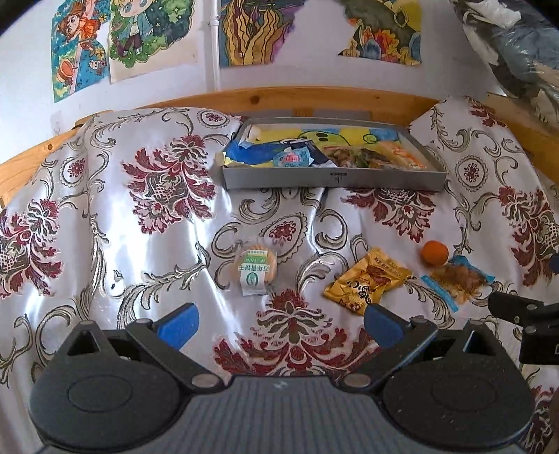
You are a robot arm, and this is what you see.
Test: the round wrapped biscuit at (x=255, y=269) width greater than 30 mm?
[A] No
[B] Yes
[B] Yes

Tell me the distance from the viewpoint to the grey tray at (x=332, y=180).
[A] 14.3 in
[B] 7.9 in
[A] 14.3 in

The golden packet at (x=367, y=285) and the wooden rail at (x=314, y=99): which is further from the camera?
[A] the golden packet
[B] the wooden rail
[B] the wooden rail

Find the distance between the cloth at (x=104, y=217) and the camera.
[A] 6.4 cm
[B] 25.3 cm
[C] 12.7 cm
[B] 25.3 cm

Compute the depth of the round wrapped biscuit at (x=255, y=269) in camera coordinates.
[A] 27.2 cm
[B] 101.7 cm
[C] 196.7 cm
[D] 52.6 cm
[A] 27.2 cm

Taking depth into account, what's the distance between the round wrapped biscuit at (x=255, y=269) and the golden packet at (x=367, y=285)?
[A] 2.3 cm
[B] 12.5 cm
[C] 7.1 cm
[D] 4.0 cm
[B] 12.5 cm

